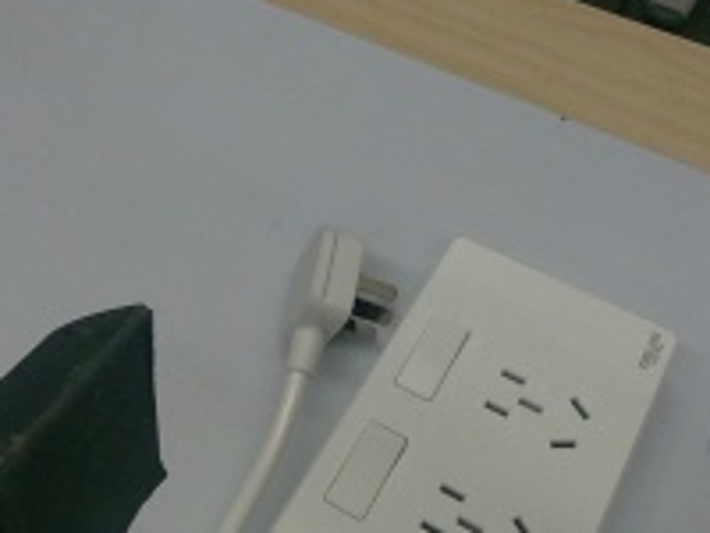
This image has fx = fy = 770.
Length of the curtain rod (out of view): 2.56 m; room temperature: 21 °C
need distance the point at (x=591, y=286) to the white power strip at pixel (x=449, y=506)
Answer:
about 0.112 meters
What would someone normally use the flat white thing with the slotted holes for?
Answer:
Powering several electrical devices at once
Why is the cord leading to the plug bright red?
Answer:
The cord isn't red; it's white.
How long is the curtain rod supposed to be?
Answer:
2.56 m
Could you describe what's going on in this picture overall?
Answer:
A white power strip lies on a pale grey-blue surface, with its plug resting unplugged beside it. A dark green, angular shape pokes in from the lower left, and a light wood-coloured band runs across the upper right.
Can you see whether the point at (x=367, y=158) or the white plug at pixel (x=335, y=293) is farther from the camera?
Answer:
the point at (x=367, y=158)
